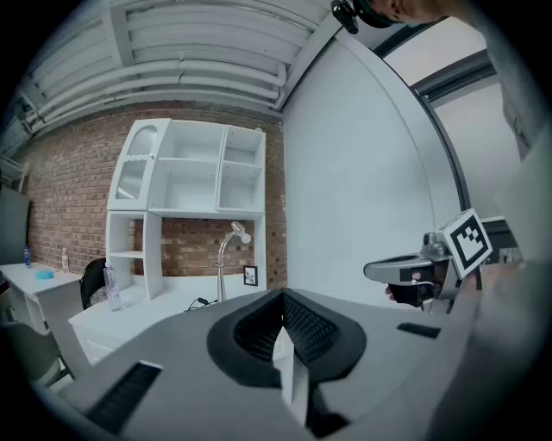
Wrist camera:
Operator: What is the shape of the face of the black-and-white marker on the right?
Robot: The face of the marker is square.
Operator: Say the depth of the lamp at (220, 282).
Robot: about 20.0 in
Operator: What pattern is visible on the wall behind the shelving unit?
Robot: The wall shows a pattern of rows of reddish-brown bricks.
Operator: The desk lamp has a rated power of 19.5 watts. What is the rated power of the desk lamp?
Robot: 19.5 watts
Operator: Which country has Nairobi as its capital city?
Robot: Kenya
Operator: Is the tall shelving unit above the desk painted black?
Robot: No, it is white.
